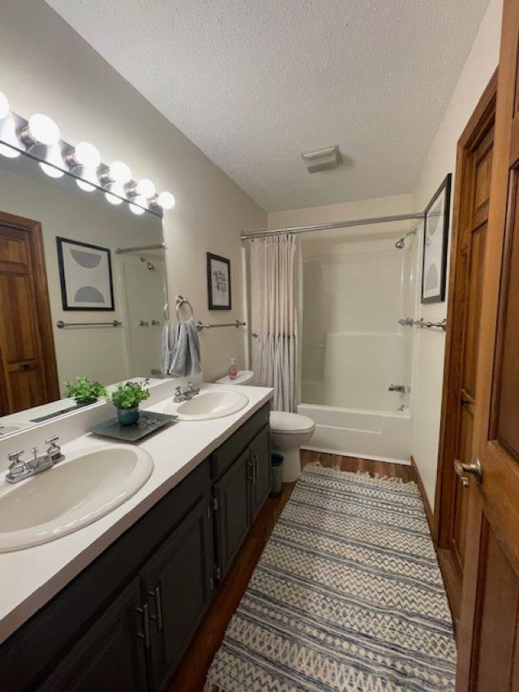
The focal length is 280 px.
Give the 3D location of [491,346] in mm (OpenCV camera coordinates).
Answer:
(554, 2, 678)

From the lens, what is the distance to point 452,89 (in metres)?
1.37

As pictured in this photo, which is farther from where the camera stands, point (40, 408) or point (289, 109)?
point (289, 109)

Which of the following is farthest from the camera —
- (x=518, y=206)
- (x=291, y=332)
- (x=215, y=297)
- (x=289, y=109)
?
(x=291, y=332)

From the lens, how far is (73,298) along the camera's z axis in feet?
3.75

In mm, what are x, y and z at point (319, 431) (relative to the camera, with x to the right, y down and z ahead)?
(547, 788, 2598)

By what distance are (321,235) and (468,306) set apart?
81.0 inches

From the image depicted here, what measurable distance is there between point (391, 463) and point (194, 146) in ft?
9.24

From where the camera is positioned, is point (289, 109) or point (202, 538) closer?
point (202, 538)

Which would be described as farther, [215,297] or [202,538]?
[215,297]

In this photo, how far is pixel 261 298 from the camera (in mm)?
2639

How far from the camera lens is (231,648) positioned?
1.10m

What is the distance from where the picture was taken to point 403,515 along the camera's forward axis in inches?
70.4

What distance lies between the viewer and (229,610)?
4.11 ft

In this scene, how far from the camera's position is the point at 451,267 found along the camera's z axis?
134cm

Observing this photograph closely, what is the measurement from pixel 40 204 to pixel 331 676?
200cm

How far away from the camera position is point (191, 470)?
1001 millimetres

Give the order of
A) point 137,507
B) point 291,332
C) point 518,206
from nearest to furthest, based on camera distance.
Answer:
point 518,206 → point 137,507 → point 291,332

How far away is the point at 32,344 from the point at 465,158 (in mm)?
1902

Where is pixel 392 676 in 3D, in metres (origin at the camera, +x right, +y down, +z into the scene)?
(0.48, 1.19, 1.01)

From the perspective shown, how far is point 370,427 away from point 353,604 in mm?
1378

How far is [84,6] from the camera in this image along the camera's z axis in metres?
1.01

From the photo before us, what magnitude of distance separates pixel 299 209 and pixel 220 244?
4.01ft
